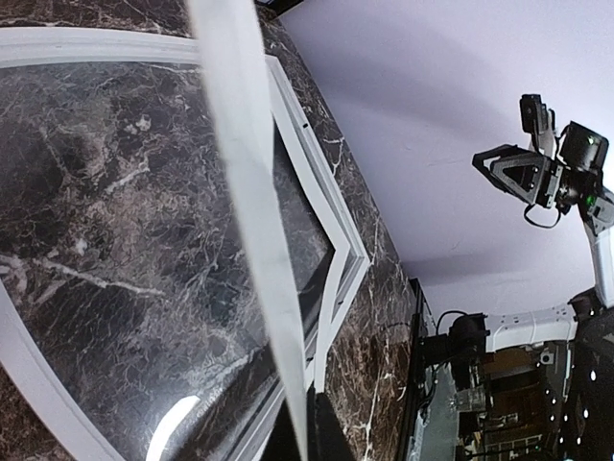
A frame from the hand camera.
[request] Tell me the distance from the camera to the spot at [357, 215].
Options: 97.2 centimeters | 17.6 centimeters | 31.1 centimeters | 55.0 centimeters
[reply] 55.0 centimeters
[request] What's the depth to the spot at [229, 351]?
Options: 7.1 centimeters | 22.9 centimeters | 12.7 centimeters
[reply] 22.9 centimeters
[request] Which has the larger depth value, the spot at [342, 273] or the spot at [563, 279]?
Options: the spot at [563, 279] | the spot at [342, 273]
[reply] the spot at [563, 279]
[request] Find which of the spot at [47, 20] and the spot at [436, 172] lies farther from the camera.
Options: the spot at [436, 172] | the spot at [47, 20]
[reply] the spot at [436, 172]
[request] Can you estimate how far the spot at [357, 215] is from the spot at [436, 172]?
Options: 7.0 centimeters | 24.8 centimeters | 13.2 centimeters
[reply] 24.8 centimeters
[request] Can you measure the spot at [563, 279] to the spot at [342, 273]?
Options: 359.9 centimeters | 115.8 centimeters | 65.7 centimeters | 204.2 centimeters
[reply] 65.7 centimeters
